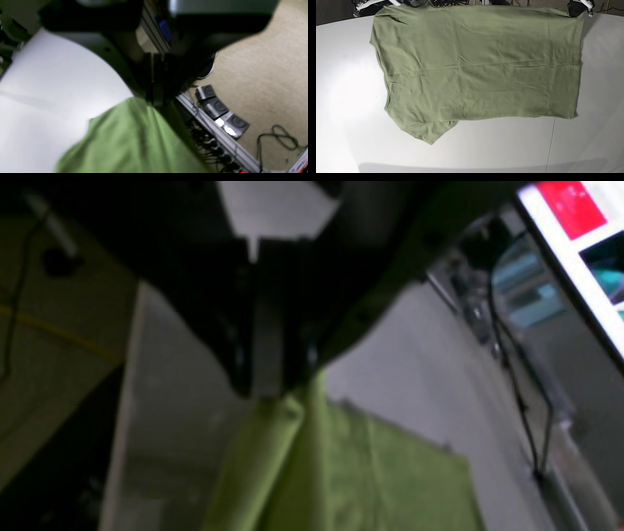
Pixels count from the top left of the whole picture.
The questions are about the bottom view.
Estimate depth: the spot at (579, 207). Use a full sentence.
In this image, the depth of the spot at (579, 207) is roughly 0.639 metres.
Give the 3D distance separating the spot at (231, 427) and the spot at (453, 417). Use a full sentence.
The real-world distance between the spot at (231, 427) and the spot at (453, 417) is approximately 0.371 metres.
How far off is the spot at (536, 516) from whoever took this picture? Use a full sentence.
The distance from the camera to the spot at (536, 516) is 0.534 metres.
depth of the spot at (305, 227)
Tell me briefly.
The depth at the spot at (305, 227) is 0.399 metres.
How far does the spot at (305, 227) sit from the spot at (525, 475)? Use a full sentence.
The spot at (305, 227) lies at a distance from the spot at (525, 475) of about 0.483 metres.
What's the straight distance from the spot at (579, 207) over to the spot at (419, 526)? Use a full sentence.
A straight line from the spot at (579, 207) to the spot at (419, 526) would be 0.602 metres long.
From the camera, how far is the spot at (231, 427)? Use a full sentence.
Seen from the camera, the spot at (231, 427) lies at a depth of 0.179 metres.
